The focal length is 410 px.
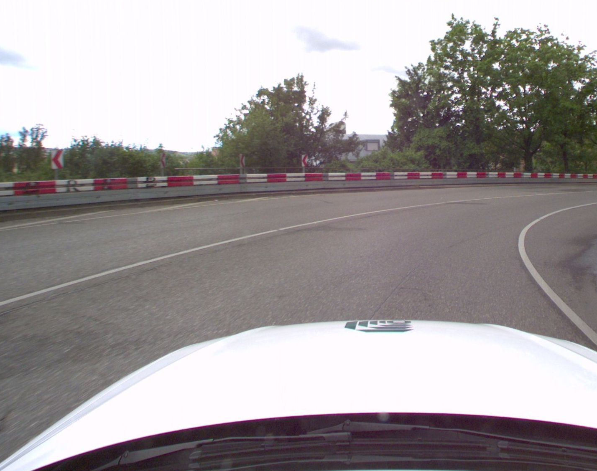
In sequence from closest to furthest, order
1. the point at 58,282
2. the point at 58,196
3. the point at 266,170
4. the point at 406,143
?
1. the point at 58,282
2. the point at 58,196
3. the point at 266,170
4. the point at 406,143

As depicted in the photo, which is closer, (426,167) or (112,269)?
(112,269)

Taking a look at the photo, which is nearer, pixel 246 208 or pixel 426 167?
pixel 246 208

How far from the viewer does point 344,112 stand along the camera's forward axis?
22.1 m

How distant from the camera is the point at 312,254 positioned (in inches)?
279

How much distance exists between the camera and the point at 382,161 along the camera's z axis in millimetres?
22621

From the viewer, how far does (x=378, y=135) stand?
204ft

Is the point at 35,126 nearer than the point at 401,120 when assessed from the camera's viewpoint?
Yes

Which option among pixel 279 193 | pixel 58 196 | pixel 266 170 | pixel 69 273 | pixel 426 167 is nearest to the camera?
pixel 69 273

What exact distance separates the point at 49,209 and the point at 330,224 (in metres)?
7.62

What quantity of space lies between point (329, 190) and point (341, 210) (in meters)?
5.71

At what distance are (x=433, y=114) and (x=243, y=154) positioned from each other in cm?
1461

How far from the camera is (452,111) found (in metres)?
28.7

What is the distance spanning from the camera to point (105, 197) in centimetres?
1325

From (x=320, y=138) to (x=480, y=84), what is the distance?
12894mm

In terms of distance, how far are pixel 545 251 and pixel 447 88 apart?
24400mm

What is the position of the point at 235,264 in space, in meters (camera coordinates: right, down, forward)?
(-0.88, 0.40, 6.53)

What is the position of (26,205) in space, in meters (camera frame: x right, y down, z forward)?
(-6.79, -0.89, 11.83)

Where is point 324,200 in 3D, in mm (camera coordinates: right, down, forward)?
(1027, -1314, 15288)

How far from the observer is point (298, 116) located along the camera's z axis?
67.7 feet

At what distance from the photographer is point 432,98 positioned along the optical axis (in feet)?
88.3

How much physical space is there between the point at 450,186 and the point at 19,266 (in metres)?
19.6

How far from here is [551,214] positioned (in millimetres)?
11558
